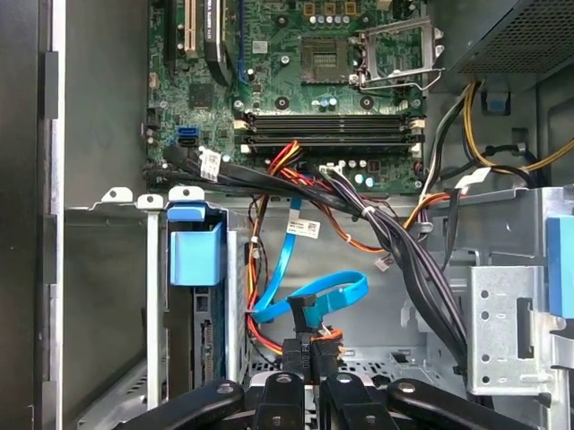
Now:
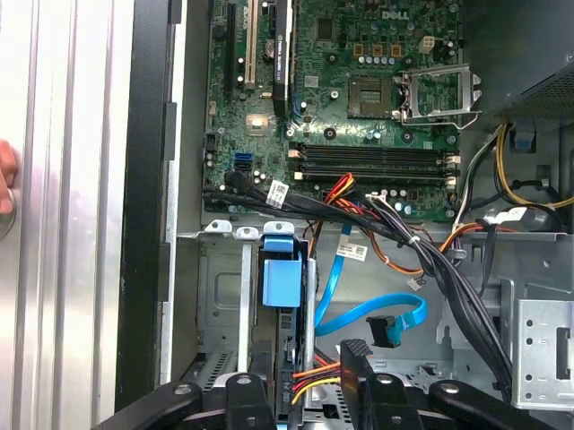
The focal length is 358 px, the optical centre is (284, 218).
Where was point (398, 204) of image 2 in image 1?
[359, 176]
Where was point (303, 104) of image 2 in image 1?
[250, 71]
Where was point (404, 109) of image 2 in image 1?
[362, 72]
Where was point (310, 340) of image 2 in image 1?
[232, 324]
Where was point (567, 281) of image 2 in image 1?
[530, 244]
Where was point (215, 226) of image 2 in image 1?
[114, 195]
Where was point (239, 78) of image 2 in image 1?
[179, 45]
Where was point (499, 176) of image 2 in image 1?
[467, 139]
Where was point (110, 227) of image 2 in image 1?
hidden
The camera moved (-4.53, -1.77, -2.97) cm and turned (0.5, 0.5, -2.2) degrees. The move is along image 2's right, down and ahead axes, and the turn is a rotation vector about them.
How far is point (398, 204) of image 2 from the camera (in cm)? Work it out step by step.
In image 1: (359, 176)
Lens distortion: small
Without the rotation = (359, 176) rotated by (-0.5, -0.5, 2.2) degrees = (357, 182)
Disparity in x = 357 − 398 = -41 px
Pixels from centre = 357 − 284 = 73 px
Depth = (focal length × move right − pixels from centre × move ahead) ÷ disparity = (358 × (-4.53) − 73 × (-2.97)) ÷ (-41) = (-1621.74 − (-216.81)) ÷ (-41) = -1404.93 ÷ (-41) = 34.3 cm
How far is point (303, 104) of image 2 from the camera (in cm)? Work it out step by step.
In image 1: (250, 71)
Lens distortion: small
Without the rotation = (250, 71) rotated by (-0.5, -0.5, 2.2) degrees = (253, 73)
Disparity in x = 253 − 303 = -50 px
Pixels from centre = 253 − 284 = -31 px
Depth = (focal length × move right − pixels from centre × move ahead) ÷ disparity = (358 × (-4.53) − (-31) × (-2.97)) ÷ (-50) = (-1621.74 − 92.07) ÷ (-50) = -1713.81 ÷ (-50) = 34.3 cm
